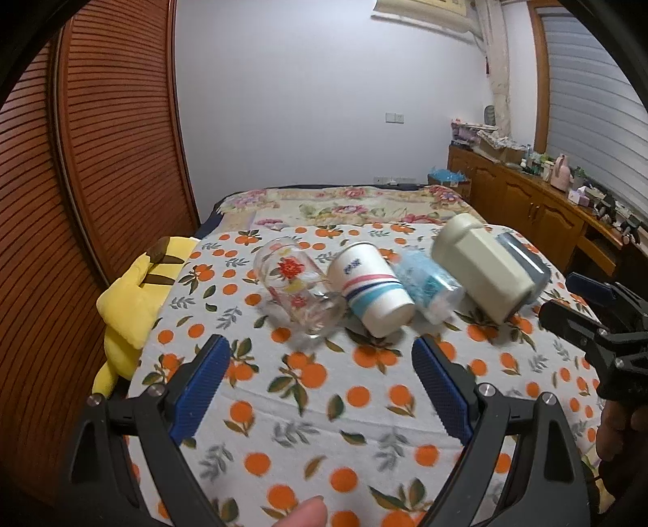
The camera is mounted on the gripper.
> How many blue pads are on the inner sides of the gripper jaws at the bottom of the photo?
Two
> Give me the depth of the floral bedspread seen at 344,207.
around 119.2 cm
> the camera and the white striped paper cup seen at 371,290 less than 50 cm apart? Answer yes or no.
yes
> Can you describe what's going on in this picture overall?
A black gripper with blue pads reaches toward several cups and containers lying on a white cloth printed with oranges and leaves. Behind them is a floral cover against a plain pale wall, with a slatted wooden panel and a yellow plush item on the left. On the right, a wooden cabinet holding assorted items stands below a window with closed blinds.
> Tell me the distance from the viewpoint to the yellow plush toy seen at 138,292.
around 40.0 cm
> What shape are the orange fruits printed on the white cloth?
Round
